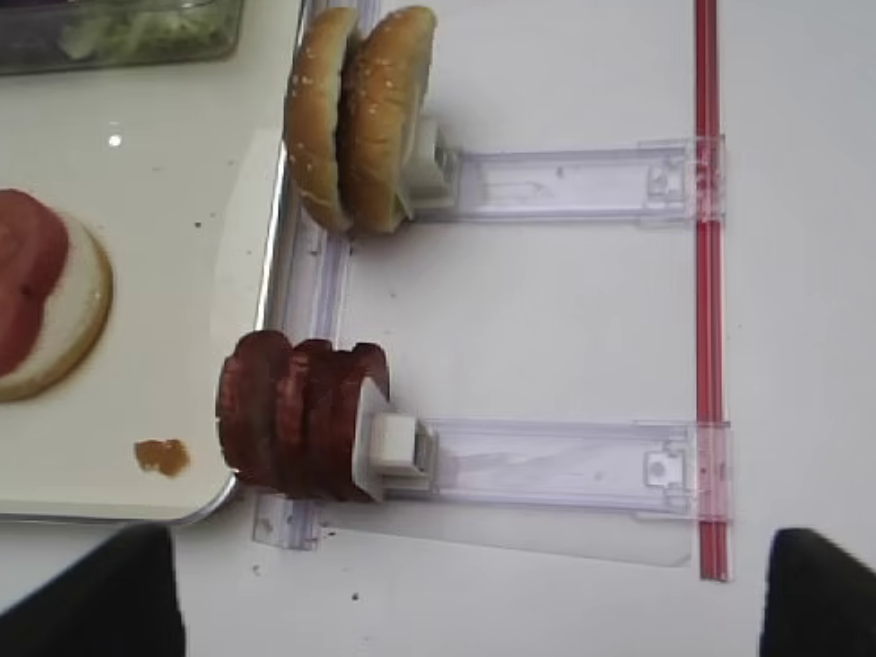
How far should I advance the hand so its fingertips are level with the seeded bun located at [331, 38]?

24.0 centimeters.

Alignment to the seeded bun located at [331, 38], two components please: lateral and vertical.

5.0 centimeters to the left and 6.3 centimeters up.

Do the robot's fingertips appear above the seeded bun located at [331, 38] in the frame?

No.

